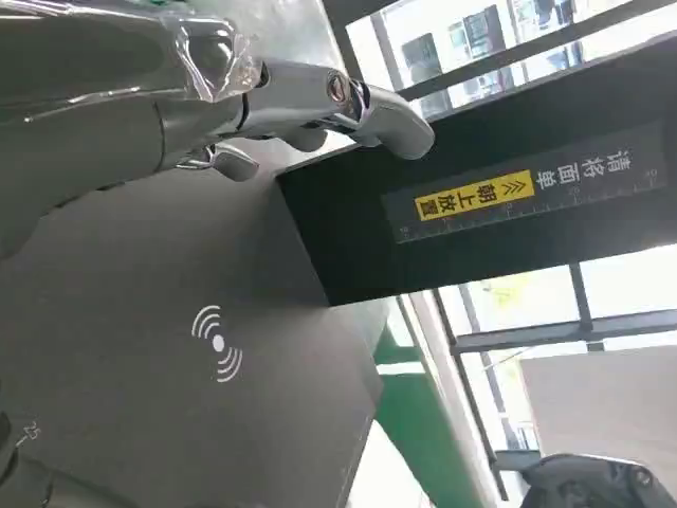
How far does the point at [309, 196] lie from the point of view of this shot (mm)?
439
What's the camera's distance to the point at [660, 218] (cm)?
33.8
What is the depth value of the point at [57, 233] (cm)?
23.0
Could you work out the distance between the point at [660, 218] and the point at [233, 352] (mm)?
329
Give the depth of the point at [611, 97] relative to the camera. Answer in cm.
32.2
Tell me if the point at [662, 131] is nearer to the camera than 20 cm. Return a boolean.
false
